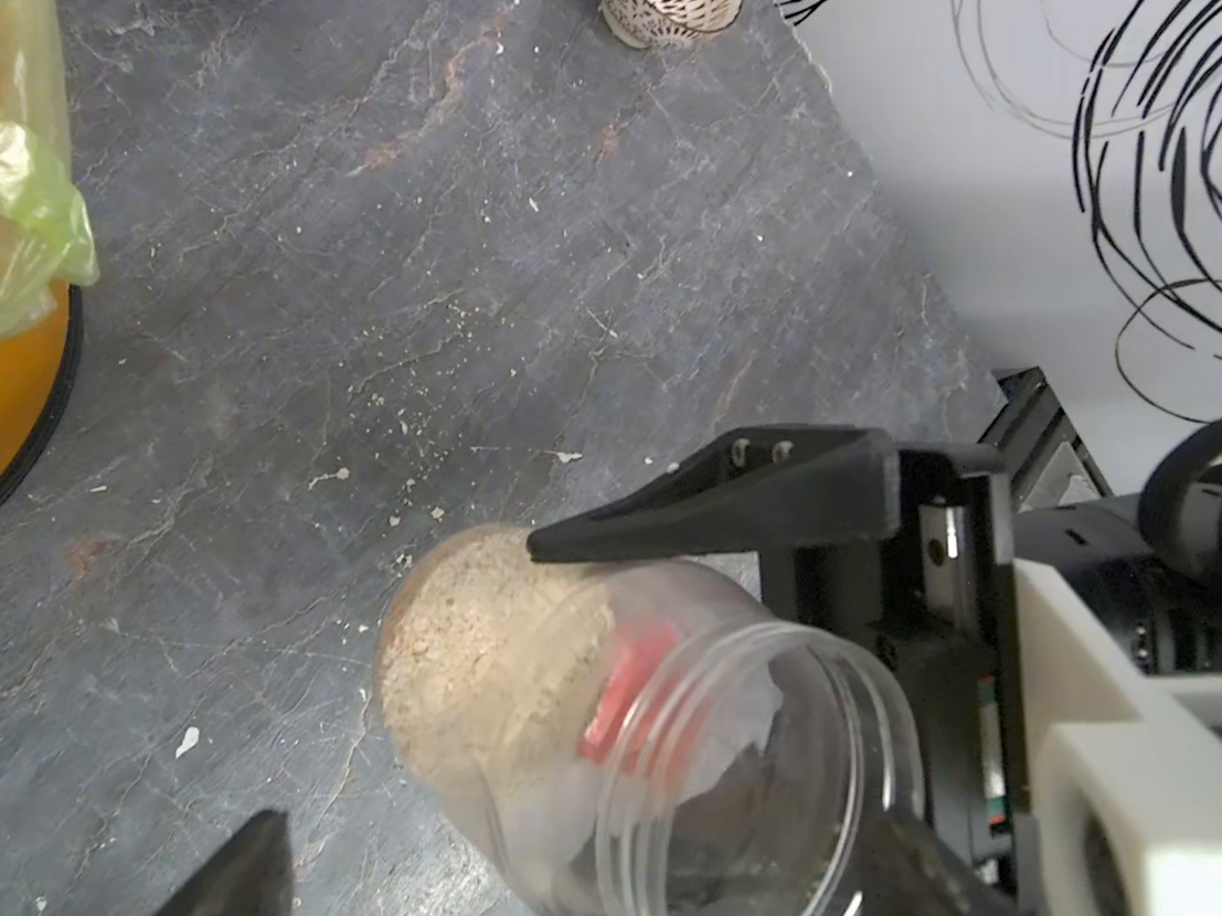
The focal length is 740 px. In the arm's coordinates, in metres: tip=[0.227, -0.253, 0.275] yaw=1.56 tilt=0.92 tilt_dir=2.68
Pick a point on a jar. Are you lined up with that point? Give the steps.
Jar: at (660, 747)
Going straight down, the gripper lands at: (265, 730)
Gap right in the image ≈ 0.029 m
Gap up in the image ≈ 0.007 m, ignoring height (the point only appears below the landing spot because of the viewpoint)
Image right, in the arm's axes = (cos(yaw), sin(yaw)) = (cos(1.56), sin(1.56)) = (0.011, 1.000)
Image up, in the arm's axes = (-sin(yaw), cos(yaw)) = (-1.000, 0.011)
Move = gap right * image right + gap up * image up = 0.029 * (0.011, 1.000) + 0.007 * (-1.000, 0.011) = (-0.007, 0.029) m
New position = tip + move = (0.227, -0.253) + (-0.007, 0.029) = (0.220, -0.224) m
Length of the move = sqrt((-0.007)^2 + 0.029^2) = 0.030 m
Lined up (within 0.02 m)? 0.030 >= 0.02, so no
